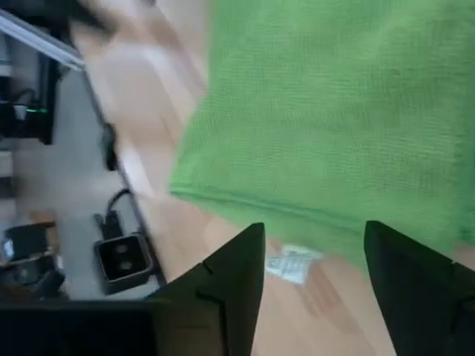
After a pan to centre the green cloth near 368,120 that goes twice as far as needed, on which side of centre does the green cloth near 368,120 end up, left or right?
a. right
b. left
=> b
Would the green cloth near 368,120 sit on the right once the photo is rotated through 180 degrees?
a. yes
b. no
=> b
